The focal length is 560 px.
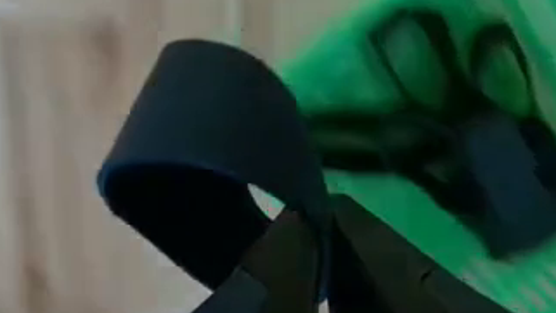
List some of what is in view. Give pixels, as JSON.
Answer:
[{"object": "black rubber band", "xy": [208, 147]}]

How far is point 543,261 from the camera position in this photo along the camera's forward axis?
24.0cm

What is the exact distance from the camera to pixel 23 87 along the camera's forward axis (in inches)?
8.18

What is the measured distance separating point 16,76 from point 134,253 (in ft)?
0.28

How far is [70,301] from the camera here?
0.797 feet

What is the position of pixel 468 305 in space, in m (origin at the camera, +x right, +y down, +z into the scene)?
(0.022, 0.017, 0.065)

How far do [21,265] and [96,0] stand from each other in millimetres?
114

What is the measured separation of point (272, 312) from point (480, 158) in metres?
0.17

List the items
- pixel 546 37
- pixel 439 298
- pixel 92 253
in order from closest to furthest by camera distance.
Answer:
pixel 439 298
pixel 546 37
pixel 92 253

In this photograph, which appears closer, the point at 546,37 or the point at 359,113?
the point at 546,37

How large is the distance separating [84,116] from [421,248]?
155 millimetres

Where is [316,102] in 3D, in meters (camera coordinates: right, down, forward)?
(0.015, -0.022, 0.225)

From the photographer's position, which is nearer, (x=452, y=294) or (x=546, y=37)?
(x=452, y=294)

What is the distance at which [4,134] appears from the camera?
21.3 centimetres

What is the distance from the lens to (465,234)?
9.77 inches

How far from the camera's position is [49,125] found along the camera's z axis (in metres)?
0.21

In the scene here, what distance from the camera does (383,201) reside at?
243mm

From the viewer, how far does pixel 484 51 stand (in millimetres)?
222
